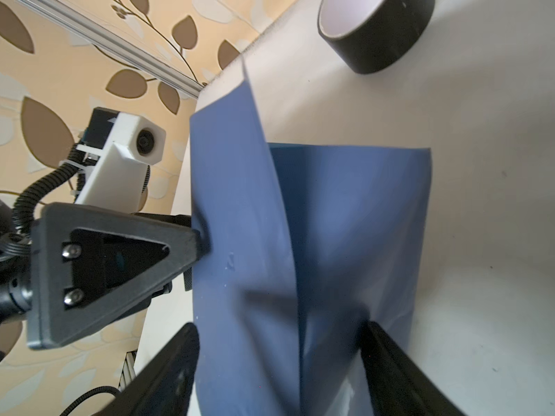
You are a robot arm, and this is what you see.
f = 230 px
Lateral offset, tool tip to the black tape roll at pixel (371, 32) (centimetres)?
Right 7.4 centimetres
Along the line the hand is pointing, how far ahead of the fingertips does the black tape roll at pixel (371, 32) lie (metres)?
0.156 metres
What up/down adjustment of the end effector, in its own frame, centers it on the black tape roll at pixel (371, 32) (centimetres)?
Up 11.7 centimetres
